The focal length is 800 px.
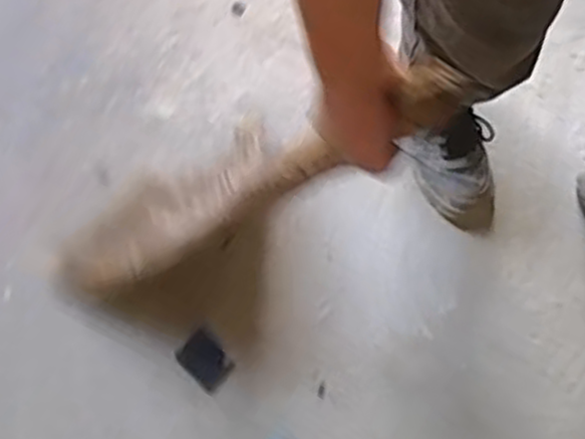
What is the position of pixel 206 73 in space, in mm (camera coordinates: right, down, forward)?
(-129, -226, 1253)

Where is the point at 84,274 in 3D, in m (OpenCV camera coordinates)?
(-0.276, 0.074, 1.117)

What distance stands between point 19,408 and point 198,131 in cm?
45.9

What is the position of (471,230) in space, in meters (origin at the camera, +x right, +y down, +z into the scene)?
(0.258, 0.016, 1.117)

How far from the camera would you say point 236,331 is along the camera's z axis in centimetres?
111.9

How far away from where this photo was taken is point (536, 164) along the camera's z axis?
1158mm

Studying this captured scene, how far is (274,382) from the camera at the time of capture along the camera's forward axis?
109.4 cm

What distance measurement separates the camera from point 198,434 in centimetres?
108.6

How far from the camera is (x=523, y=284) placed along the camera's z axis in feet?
3.648

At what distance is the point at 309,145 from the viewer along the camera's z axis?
2.241 feet

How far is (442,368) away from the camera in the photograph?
1.092 metres

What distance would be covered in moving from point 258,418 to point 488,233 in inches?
16.25

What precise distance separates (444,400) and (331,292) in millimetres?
214

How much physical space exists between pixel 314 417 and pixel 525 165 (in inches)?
18.71

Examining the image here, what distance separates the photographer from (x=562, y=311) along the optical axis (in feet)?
3.549

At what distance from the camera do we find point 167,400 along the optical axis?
1100mm

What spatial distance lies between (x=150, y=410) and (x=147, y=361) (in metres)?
0.065
